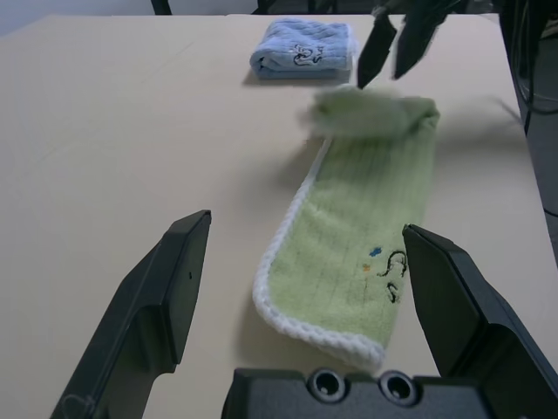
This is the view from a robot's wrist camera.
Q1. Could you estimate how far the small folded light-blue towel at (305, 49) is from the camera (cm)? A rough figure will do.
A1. 46 centimetres

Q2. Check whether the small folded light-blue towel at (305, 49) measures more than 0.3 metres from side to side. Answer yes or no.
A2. no

